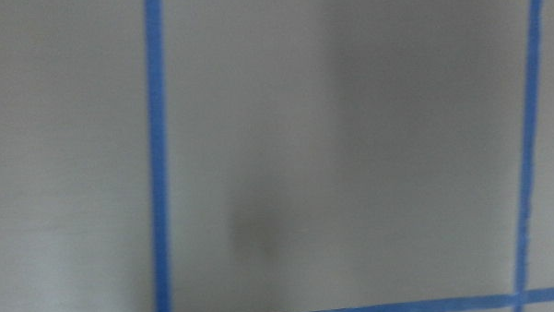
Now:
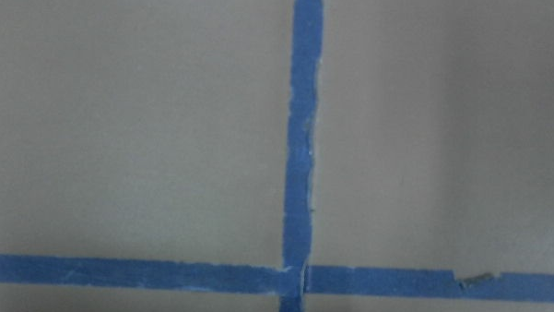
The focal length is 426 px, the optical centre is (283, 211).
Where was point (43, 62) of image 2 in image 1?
[221, 190]
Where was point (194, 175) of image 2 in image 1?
[313, 262]
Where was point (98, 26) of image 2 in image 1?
[257, 168]
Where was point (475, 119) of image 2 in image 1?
[482, 226]
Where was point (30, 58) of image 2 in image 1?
[213, 188]
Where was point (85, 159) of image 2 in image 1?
[245, 252]
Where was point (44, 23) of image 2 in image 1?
[223, 166]
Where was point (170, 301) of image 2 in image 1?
out of view
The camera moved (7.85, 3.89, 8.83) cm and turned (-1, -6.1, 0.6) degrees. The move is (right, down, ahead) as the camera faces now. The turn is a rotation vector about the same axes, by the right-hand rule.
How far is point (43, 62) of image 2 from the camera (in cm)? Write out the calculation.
In image 1: (221, 190)
Lens distortion: small
Without the rotation = (221, 190) rotated by (1, 6.1, -0.6) degrees = (266, 183)
Shift in x = 266 − 43 = 223 px
Pixels from centre = 266 − 283 = -17 px
Depth = (focal length × move right − pixels from centre × move ahead) / shift = (426 × 7.85 − (-17) × 8.83) / 223 = (3344.1 − (-150.11)) / 223 = 3494.21 / 223 = 15.7 cm
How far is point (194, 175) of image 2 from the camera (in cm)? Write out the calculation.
In image 1: (313, 262)
Lens distortion: small
Without the rotation = (313, 262) rotated by (1, 6.1, -0.6) degrees = (359, 255)
Shift in x = 359 − 194 = 165 px
Pixels from centre = 359 − 283 = 76 px
Depth = (focal length × move right − pixels from centre × move ahead) / shift = (426 × 7.85 − 76 × 8.83) / 165 = (3344.1 − 671.08) / 165 = 2673.02 / 165 = 16.2 cm
